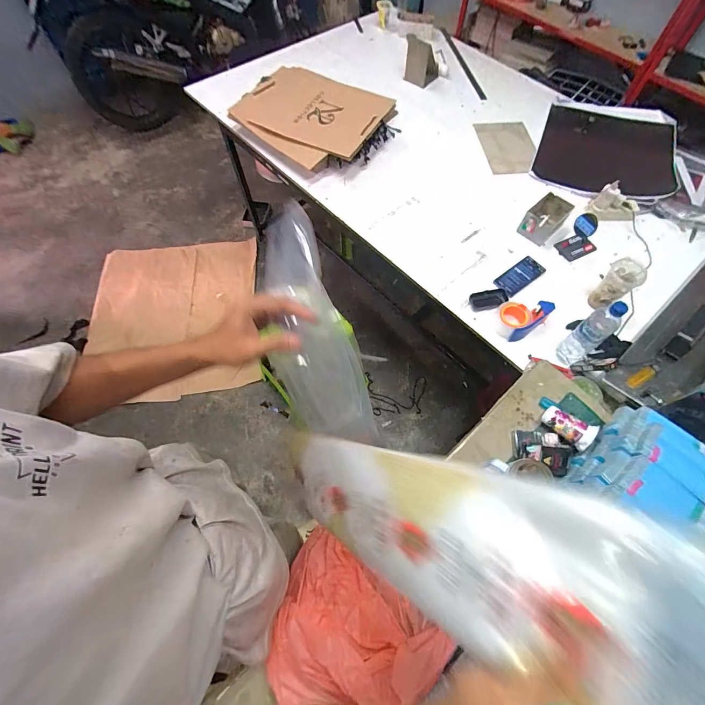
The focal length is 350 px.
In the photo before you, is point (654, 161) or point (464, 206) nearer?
point (464, 206)

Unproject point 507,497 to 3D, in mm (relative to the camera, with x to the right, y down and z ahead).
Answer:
(128, 120, 277)

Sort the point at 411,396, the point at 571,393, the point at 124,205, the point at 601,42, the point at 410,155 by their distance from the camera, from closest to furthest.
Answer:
the point at 571,393, the point at 410,155, the point at 411,396, the point at 601,42, the point at 124,205

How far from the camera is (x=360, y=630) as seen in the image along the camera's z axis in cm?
56.7

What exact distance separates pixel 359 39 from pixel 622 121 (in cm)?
125.3

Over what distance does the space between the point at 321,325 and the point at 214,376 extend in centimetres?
133.0

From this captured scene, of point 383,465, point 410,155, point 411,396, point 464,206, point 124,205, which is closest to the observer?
point 383,465

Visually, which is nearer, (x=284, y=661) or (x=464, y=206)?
(x=284, y=661)

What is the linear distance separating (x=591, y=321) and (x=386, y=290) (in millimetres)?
1095

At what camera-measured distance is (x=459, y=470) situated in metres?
0.318

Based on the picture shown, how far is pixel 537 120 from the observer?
1.444 metres

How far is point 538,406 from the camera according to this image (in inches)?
30.13

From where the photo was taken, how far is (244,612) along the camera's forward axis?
0.482m

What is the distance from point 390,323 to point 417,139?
0.804 metres

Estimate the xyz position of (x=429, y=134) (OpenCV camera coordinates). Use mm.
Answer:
(307, -858, 1387)

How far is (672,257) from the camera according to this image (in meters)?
1.113

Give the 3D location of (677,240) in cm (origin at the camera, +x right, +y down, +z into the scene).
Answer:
(109.4, -37.6, 112.4)

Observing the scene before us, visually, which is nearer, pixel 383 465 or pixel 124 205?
pixel 383 465

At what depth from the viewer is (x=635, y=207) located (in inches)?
43.99

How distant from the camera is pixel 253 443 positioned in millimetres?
1547

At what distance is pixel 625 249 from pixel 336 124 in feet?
3.525

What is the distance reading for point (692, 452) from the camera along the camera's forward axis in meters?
0.557

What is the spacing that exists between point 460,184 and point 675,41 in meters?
1.558
